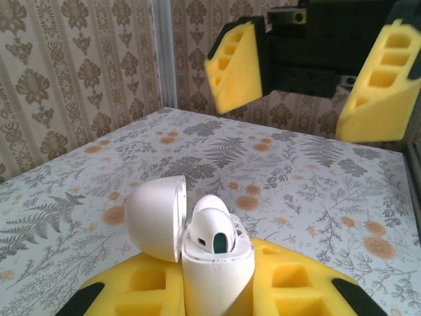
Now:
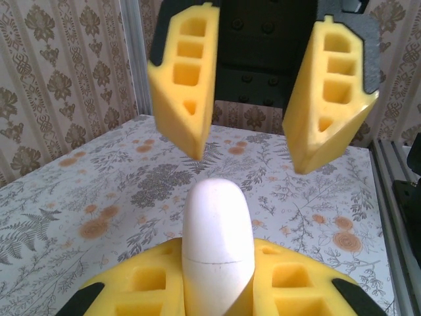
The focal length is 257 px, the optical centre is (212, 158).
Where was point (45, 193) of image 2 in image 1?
[70, 178]
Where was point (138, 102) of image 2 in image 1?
[163, 95]
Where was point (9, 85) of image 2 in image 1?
[43, 71]
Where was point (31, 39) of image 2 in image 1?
[66, 26]
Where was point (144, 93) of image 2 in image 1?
[169, 85]
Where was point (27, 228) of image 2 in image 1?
[53, 210]
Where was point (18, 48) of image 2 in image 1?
[53, 35]
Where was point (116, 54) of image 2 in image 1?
[144, 46]
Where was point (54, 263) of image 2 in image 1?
[78, 245]
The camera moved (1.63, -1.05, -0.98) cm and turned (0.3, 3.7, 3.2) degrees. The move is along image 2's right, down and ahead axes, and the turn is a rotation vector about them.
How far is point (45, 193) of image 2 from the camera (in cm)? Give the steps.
Same point in image 1: (70, 178)
Lens distortion: small
With the camera's turn undone = (70, 178) rotated by (-0.3, -3.7, -3.2) degrees = (49, 189)
Disparity in x = 49 − 45 = 4 px, too small to triangulate
Depth by eye ≈ 50.6 cm
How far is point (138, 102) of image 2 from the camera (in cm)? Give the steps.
Same point in image 1: (163, 95)
Lens distortion: small
With the camera's turn undone = (163, 95) rotated by (-0.3, -3.7, -3.2) degrees = (142, 99)
Disparity in x = 142 − 138 = 4 px, too small to triangulate
Depth by eye ≈ 89.4 cm
